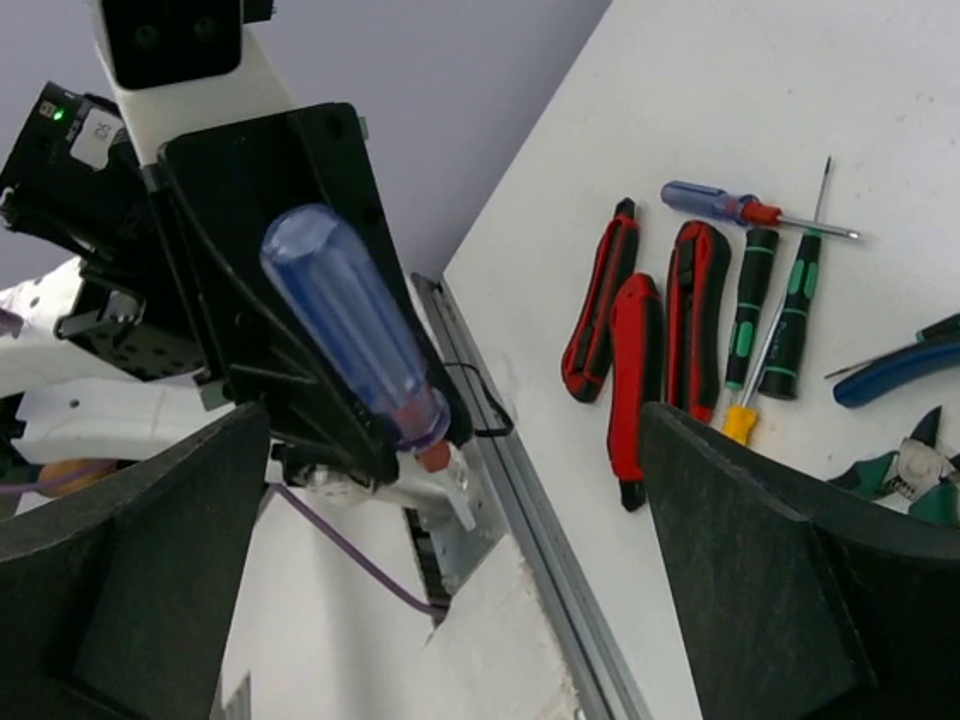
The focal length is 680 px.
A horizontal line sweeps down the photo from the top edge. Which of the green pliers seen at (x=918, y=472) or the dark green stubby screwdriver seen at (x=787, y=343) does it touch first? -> the dark green stubby screwdriver
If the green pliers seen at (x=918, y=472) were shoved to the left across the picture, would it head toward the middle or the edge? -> the middle
